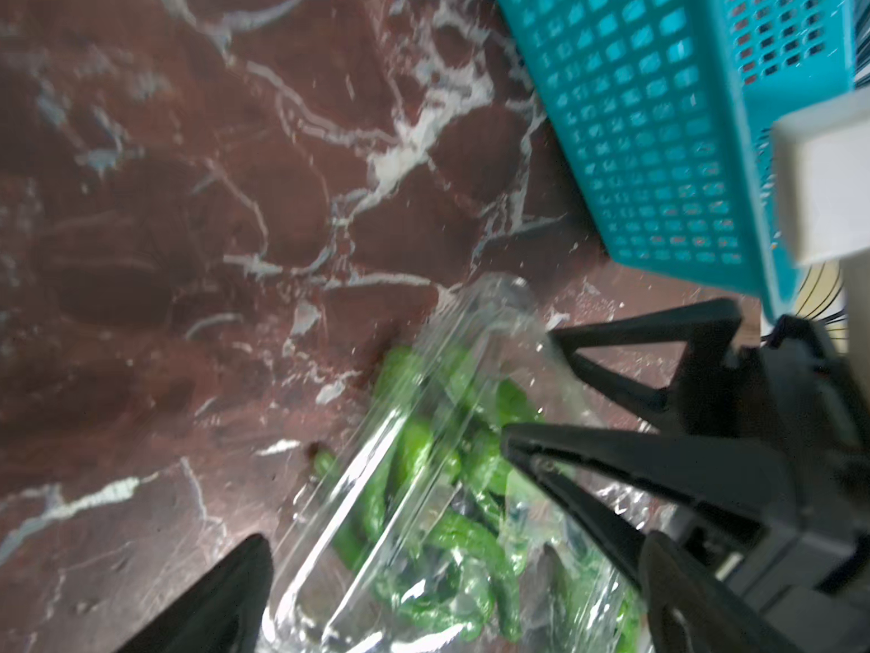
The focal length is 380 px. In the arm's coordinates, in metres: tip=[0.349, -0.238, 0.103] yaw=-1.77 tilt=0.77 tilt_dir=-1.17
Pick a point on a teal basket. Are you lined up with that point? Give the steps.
Teal basket: at (666, 82)
Where the gripper would land if lowered vertically: (327, 448)
Gap right in the picture ~ 0.127 m
Gap up in the picture ~ 0.150 m
Picture right, in the arm's axes = (cos(yaw), sin(yaw)) = (cos(-1.77), sin(-1.77)) = (-0.198, -0.980)
Picture up, in the arm's axes = (-sin(yaw), cos(yaw)) = (0.980, -0.198)
Move = gap right * picture right + gap up * picture up = 0.127 * (-0.198, -0.980) + 0.150 * (0.980, -0.198) = (0.122, -0.154) m
Target = tip + move = (0.349, -0.238) + (0.122, -0.154) = (0.471, -0.392) m
Length of the move = sqrt(0.122**2 + (-0.154)**2) = 0.196 m
Lined up (within 0.02 m)? 0.196 >= 0.02, so no
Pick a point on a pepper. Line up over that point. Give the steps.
Pepper: at (457, 533)
Where the gripper would land if lowered vertically: (327, 448)
Gap right in the picture ~ 0.045 m
Gap up in the picture ~ -0.038 m
Picture right, in the arm's axes = (cos(yaw), sin(yaw)) = (cos(-1.77), sin(-1.77)) = (-0.198, -0.980)
Picture up, in the arm's axes = (-sin(yaw), cos(yaw)) = (0.980, -0.198)
Move = gap right * picture right + gap up * picture up = 0.045 * (-0.198, -0.980) + (-0.038) * (0.980, -0.198) = (-0.046, -0.037) m
Target = tip + move = (0.349, -0.238) + (-0.046, -0.037) = (0.303, -0.275) m
Length of the move = sqrt((-0.046)**2 + (-0.037)**2) = 0.059 m
Lined up to begin with (within 0.02 m)? 0.059 >= 0.02, so no
